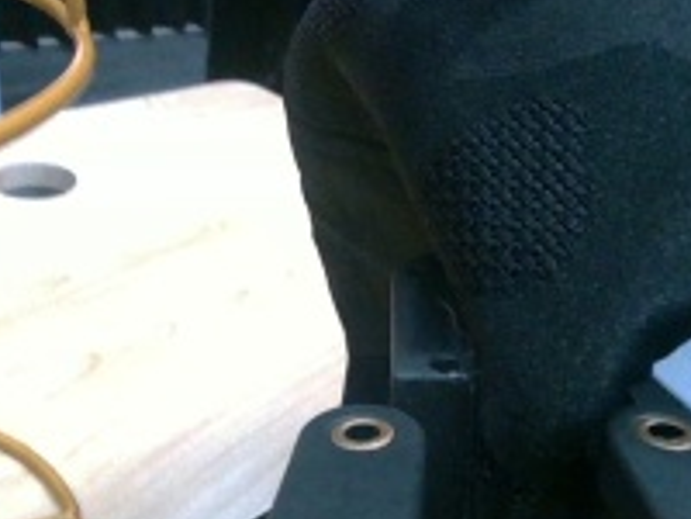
> The point at (222, 330): less than 0.24m from camera?
No.
> The point at (202, 288) — depth, in m? Round it. Tell me briefly.
About 0.42m from the camera.
> How far into the scene is the point at (198, 316), counting from the camera, in m? Round it. Tell me briefly.
Looks like 0.39m.
> Is distance camera to the point at (133, 499) smaller than 0.66m?
Yes.
> Guess how far the point at (561, 67) is from the lens. Measure in m. Round it. Tell me briefly.
Approximately 0.08m.
